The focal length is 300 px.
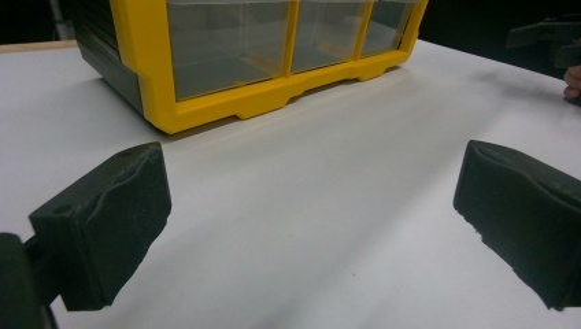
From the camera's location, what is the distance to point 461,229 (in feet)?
0.612

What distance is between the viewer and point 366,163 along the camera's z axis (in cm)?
23.3

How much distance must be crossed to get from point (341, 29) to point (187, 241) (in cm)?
27.4

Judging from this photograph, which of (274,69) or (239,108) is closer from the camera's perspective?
(239,108)

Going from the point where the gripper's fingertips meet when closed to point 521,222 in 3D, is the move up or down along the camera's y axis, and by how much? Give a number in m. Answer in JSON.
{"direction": "down", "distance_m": 0.018}

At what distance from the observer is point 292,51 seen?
276 mm

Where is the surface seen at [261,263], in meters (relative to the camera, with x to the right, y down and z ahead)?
(-0.015, 0.049, 0.146)

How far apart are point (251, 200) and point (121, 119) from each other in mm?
138

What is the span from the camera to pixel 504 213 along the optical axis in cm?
7.3

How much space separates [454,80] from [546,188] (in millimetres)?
453

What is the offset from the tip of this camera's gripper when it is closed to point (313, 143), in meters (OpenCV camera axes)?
(0.014, -0.013, 0.140)

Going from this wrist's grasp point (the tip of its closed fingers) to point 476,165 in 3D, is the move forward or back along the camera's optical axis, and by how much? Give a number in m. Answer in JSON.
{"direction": "back", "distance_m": 0.027}

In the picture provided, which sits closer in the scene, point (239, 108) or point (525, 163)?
point (525, 163)

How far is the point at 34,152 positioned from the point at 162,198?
0.164 m

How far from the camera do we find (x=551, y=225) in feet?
0.204

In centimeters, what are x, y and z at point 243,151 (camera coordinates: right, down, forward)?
(-3.6, -1.0, 22.4)

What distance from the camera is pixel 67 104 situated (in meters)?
0.245

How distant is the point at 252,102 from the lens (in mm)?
258

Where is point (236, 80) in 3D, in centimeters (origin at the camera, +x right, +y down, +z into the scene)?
(-4.5, -7.1, 24.9)

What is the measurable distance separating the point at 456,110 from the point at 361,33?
14.6 centimetres

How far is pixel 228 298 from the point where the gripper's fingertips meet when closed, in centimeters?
7.4

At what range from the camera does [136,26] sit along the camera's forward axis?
0.539ft

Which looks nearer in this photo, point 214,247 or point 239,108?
point 214,247

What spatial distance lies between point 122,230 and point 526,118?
444 millimetres

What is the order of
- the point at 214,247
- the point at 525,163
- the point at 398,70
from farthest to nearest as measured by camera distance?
the point at 398,70 → the point at 214,247 → the point at 525,163

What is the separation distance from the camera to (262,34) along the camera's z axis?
245 mm

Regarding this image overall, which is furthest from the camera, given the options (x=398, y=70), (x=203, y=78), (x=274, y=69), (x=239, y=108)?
(x=398, y=70)
